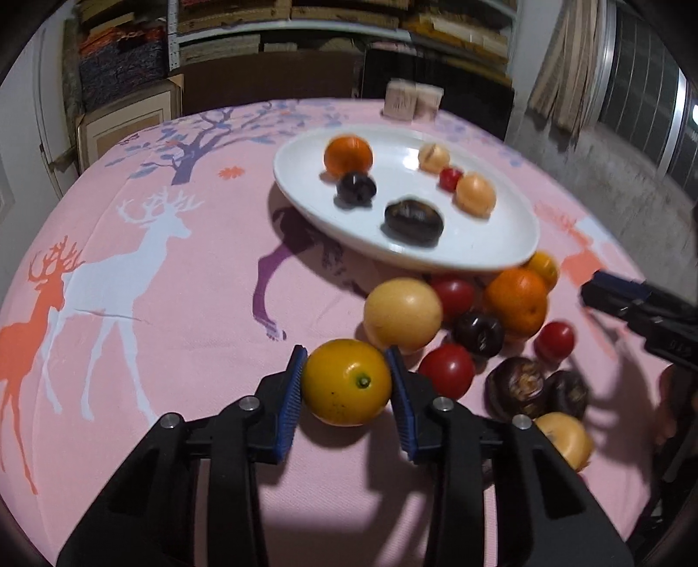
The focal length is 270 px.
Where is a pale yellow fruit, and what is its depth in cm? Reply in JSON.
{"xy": [404, 314], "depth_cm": 12.3}
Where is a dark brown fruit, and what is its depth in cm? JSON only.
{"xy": [414, 222], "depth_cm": 18.3}
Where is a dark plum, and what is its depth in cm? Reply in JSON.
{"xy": [356, 187], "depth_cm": 20.3}
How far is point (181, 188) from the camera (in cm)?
23.6
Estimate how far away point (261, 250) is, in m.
0.188
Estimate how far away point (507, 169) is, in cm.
37.6
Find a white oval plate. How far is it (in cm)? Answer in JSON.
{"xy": [479, 244], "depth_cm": 20.8}
